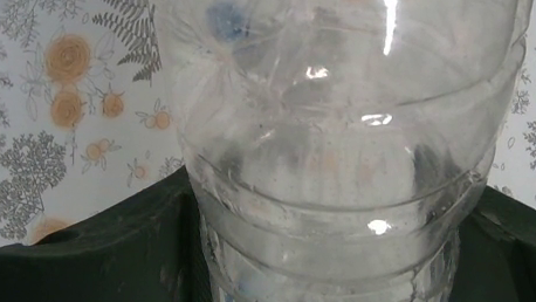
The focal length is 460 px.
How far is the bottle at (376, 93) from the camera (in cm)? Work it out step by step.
Physical size ≈ 25.4 cm
Endpoints: (169, 93), (512, 93)
Size in the image = 512 - 169 = 343 px
Depth = focal length · physical size / size in the image = 460 · 25.4 / 343 = 34.1 cm
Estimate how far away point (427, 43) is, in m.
0.33
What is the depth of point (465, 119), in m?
0.33
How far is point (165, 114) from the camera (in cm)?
35.3
